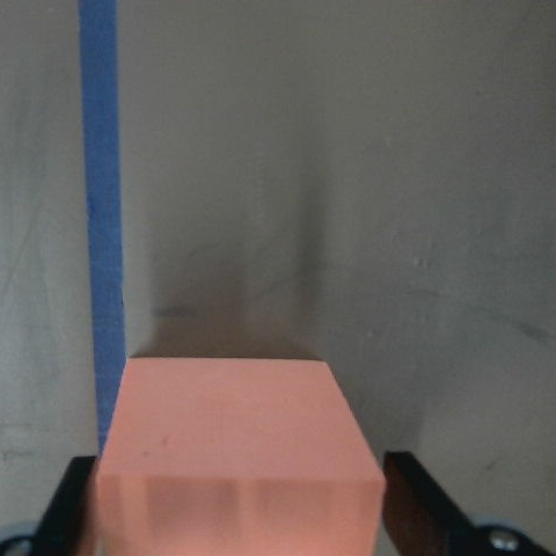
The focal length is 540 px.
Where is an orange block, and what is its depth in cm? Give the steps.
Pixel: (234, 456)
Edge pixels: (102, 456), (372, 456)
Size in pixels = 372 - 102 = 270 px
Real size ≈ 5.9 cm
Depth = focal length · real size / size in pixels = 540 · 5.9 / 270 = 11.8 cm
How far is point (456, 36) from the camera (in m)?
0.144
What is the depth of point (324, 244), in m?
0.160
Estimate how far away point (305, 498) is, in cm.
11.2
